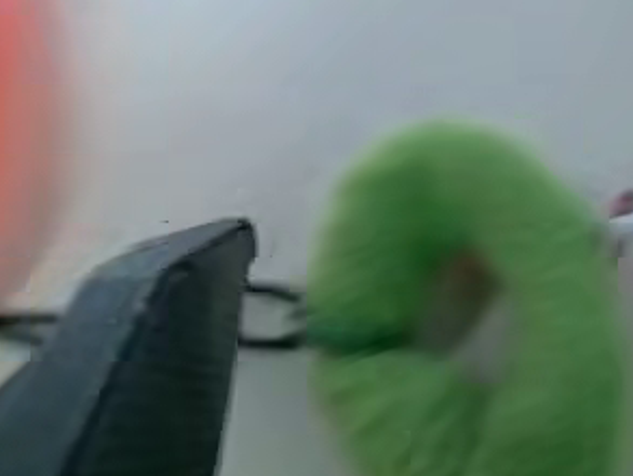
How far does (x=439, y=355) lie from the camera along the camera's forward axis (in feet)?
0.480

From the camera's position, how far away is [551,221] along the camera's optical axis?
0.136m

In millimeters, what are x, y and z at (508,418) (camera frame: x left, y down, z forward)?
(-28, 26, 123)

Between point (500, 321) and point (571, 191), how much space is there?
1.01 inches

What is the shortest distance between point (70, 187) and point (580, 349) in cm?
12.7

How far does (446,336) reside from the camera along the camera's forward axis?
0.149 metres

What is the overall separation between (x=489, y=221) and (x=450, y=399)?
30 millimetres

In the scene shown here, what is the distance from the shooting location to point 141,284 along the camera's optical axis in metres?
0.078

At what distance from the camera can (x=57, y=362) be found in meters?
0.069

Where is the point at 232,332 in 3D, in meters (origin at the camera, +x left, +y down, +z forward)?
(0.009, 0.010, 0.094)

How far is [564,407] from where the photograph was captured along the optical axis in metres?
0.120

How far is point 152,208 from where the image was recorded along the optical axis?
19.2cm

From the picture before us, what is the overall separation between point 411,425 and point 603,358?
0.030 metres

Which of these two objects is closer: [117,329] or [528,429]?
[117,329]

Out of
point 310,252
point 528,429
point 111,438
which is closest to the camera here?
point 111,438

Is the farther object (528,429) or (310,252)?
(310,252)

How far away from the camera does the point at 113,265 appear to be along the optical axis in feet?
0.272

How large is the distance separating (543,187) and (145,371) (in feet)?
0.292

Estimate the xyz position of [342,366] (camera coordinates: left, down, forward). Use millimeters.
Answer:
(-4, 21, 141)

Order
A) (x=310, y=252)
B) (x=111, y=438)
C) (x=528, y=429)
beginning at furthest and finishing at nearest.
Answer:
1. (x=310, y=252)
2. (x=528, y=429)
3. (x=111, y=438)

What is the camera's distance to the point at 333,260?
150 mm

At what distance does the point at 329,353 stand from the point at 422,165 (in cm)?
3.6
